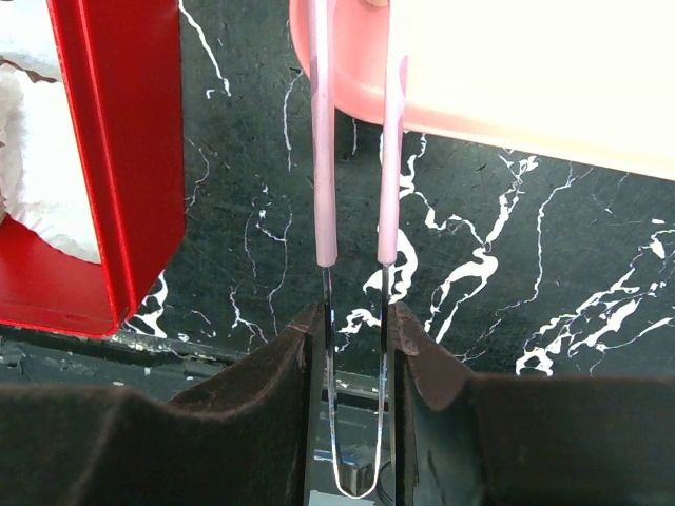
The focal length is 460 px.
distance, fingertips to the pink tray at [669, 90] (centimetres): 14.7
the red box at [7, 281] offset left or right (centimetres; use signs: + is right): -14.8
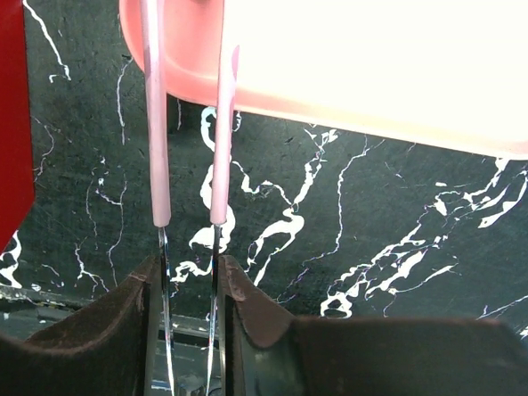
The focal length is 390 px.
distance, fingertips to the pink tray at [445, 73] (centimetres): 14.2
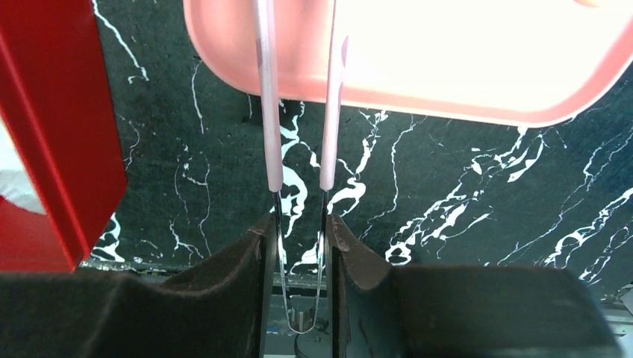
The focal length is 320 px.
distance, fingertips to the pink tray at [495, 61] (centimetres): 13.4
